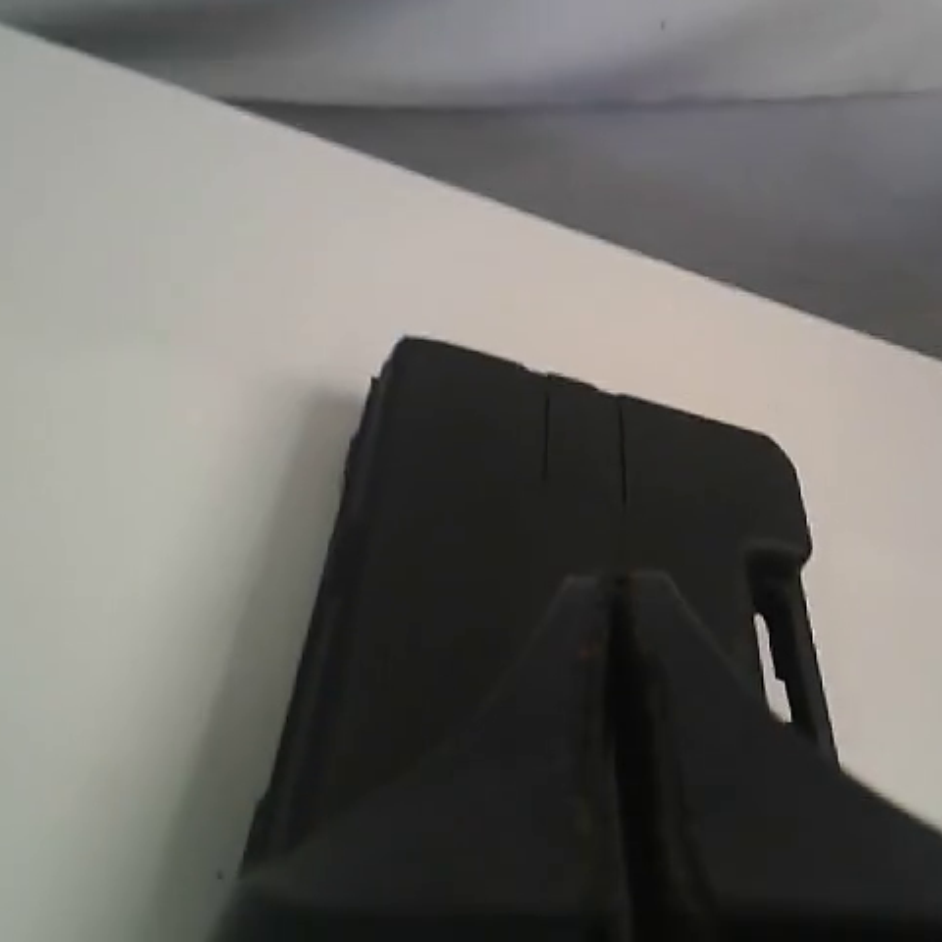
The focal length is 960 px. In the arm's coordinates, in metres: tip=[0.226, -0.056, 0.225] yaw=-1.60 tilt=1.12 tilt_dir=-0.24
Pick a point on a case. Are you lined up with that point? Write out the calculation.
Case: at (511, 513)
Spot straight below the gripper: below the picture
Gap right in the picture ≈ 0.047 m
Gap up in the picture ≈ 0.173 m
Picture right, in the arm's axes = (cos(yaw), sin(yaw)) = (cos(-1.60), sin(-1.60)) = (-0.029, -1.000)
Picture up, in the arm's axes = (-sin(yaw), cos(yaw)) = (1.000, -0.029)
Move = gap right × picture right + gap up × picture up = 0.047 × (-0.029, -1.000) + 0.173 × (1.000, -0.029) = (0.172, -0.052) m
Goal = tip + move = (0.226, -0.056) + (0.172, -0.052) = (0.398, -0.108) m
Length of the move = √(0.172² + (-0.052)²) = 0.180 m
Lined up (within 0.02 m)? 0.180 ≥ 0.02, so no
